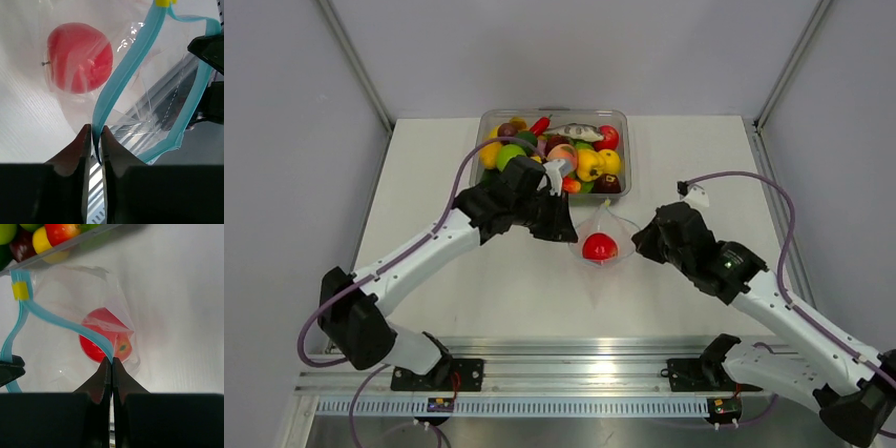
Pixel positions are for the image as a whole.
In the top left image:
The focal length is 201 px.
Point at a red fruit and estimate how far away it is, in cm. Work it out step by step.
Location: (79, 57)
Opposite edges: (48, 58), (112, 58)
Span in the image = 112 - 48 = 64 px
Actual span ~ 7.3 cm
Distance from the camera = focal length * actual span / span in the image = 201 * 7.3 / 64 = 22.9 cm
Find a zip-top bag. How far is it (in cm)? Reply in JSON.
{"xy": [62, 8], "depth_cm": 31.6}
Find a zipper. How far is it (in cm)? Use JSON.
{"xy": [124, 75], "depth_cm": 12.7}
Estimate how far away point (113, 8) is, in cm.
36.6
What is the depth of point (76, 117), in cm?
36.3
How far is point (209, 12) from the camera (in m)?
0.52
